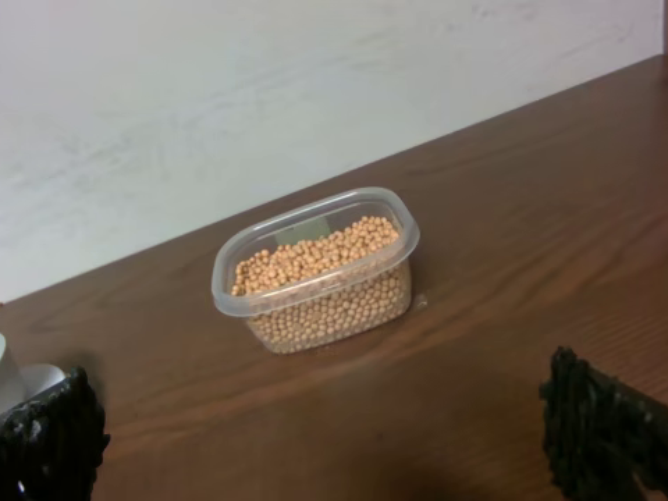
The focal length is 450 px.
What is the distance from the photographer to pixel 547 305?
32.3 centimetres

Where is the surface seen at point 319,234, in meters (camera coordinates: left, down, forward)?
(0.013, -0.014, 0.400)

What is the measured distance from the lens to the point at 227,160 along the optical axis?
0.58m

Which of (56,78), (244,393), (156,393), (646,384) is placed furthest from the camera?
(56,78)

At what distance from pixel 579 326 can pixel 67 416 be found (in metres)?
0.30

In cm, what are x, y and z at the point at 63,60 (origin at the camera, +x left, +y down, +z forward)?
(30.7, -21.5, 49.1)

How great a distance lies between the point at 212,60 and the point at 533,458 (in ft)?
1.66

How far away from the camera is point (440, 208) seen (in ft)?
1.56

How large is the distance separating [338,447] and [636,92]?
55.8cm

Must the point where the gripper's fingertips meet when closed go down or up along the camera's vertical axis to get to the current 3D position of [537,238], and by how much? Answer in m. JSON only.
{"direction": "up", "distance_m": 0.044}

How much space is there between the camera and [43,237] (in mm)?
581

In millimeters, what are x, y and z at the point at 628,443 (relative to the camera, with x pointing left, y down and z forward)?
(-44, 29, 69)

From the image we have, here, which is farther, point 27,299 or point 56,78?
point 27,299

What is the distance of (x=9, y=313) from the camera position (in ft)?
1.92

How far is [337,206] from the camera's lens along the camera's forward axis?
0.40 meters

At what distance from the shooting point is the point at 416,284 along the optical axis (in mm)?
384

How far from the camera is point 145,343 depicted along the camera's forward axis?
43.6 cm

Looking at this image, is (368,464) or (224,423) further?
(224,423)

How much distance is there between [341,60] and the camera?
0.56m

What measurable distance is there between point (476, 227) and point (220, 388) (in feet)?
0.88

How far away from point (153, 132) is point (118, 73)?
0.251 ft

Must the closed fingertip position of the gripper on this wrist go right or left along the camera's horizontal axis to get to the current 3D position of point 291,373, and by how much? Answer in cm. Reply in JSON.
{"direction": "left", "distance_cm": 2.8}

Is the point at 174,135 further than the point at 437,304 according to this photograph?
Yes

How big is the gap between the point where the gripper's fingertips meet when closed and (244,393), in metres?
0.26

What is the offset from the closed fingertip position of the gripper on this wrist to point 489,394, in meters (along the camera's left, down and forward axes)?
(-0.099, 0.053, 0.183)

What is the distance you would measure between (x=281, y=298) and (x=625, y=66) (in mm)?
623

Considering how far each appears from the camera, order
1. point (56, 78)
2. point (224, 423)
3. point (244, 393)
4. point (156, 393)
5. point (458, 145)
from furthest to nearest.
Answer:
point (458, 145) > point (56, 78) > point (156, 393) > point (244, 393) > point (224, 423)
